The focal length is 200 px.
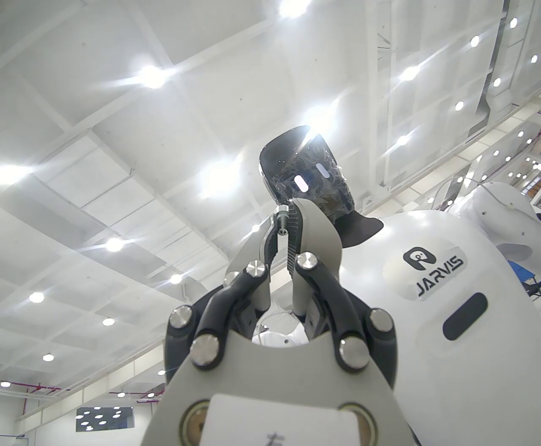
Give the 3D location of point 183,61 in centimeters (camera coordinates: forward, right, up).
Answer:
(264.4, -127.4, 205.1)

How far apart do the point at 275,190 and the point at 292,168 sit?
2.16 inches

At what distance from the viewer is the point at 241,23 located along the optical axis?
2536 millimetres

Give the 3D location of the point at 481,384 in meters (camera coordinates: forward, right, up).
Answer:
(0.191, 0.219, -0.186)

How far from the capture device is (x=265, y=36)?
265.8 cm

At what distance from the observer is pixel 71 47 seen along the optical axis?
90.04 inches

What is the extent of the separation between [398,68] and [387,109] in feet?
2.120

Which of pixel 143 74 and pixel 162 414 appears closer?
pixel 162 414

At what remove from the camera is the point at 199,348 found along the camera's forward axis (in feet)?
0.186

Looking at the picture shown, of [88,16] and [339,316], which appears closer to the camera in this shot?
[339,316]

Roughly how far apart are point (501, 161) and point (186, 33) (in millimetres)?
6626

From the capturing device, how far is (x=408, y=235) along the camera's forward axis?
28.7 centimetres

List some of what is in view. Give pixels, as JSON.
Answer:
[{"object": "small threaded screw", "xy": [281, 220]}]

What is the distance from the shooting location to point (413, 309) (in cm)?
21.8

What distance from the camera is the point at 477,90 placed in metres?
3.802

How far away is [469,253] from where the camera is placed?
9.27 inches

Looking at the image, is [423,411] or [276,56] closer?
[423,411]

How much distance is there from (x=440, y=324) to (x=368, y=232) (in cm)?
15.5
